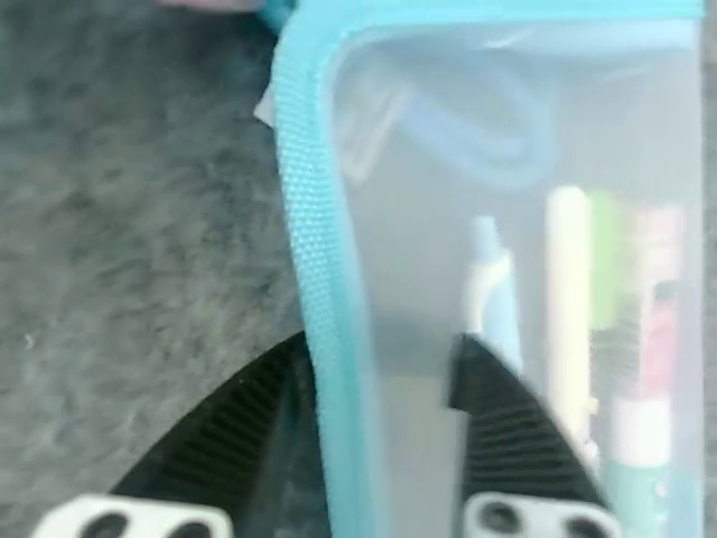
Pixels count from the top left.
The estimated depth of the spot at pixel 260,240 from the camera is 4.6in.
The distance between the lens and the spot at pixel 230,383 is 4.1in.
Seen from the camera, the spot at pixel 85,138 lies at a depth of 4.0in.
Measured from the camera, the spot at pixel 63,74 is 3.8in away.
The image puts the spot at pixel 65,473 at a depth of 4.2in.
From where the picture was taken, the spot at pixel 212,386 is about 4.6in away.
Seen from the camera, the spot at pixel 20,156 lies at a depth of 3.8in.
